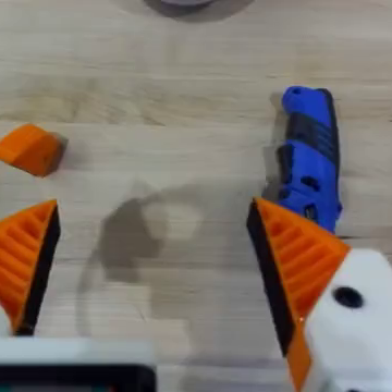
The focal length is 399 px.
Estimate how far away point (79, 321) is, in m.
0.373
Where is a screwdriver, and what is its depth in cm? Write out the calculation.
Pixel: (308, 154)
Endpoints: (278, 158), (338, 159)
Size in pixels = √((338 - 278)² + (159 - 158)²) = 60 px
Physical size ≈ 5.1 cm
Distance from the camera = focal length × physical size / size in pixels = 399 × 5.1 / 60 = 33.9 cm
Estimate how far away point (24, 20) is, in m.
0.398
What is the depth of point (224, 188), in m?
0.382
